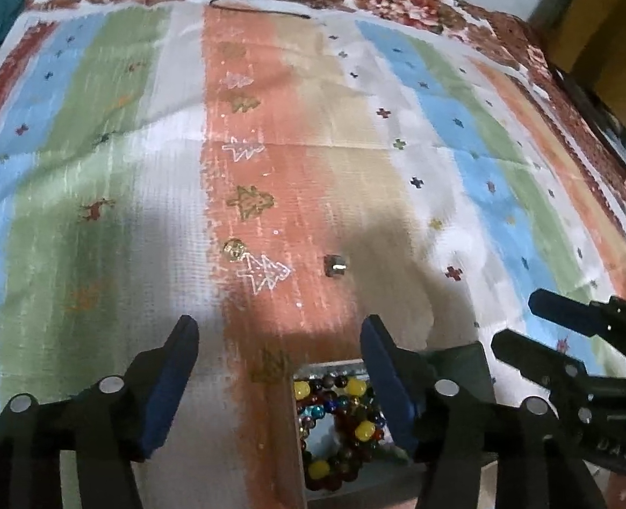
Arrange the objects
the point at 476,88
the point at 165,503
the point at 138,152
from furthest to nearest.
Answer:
the point at 476,88, the point at 138,152, the point at 165,503

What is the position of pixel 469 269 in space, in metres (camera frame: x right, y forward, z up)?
(0.166, 0.323, -0.016)

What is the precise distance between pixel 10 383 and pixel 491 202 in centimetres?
53.8

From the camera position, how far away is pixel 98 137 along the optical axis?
0.860ft

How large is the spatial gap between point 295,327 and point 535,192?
463 mm

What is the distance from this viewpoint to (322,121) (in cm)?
37.0

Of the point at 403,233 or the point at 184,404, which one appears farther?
the point at 403,233

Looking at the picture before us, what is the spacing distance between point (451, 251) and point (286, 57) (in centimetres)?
35.7

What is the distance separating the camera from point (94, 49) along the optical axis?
0.341 m

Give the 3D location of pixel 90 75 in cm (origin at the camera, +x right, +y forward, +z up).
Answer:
(-28.7, 31.4, 23.6)

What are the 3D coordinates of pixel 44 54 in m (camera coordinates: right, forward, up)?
(-0.411, 0.315, 0.315)

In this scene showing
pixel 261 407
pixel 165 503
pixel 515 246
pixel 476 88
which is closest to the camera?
pixel 165 503

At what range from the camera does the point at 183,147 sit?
0.978 feet

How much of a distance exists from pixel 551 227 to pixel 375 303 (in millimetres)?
366

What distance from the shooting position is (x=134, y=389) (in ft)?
0.238

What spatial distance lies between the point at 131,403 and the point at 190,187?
0.242m

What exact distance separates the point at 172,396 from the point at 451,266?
11.67 inches

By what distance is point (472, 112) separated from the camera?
0.499m

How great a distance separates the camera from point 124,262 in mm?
227

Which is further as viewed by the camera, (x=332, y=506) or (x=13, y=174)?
(x=13, y=174)

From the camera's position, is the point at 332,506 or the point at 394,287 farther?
the point at 394,287

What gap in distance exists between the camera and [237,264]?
0.842 feet

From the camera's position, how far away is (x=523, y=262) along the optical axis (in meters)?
0.359
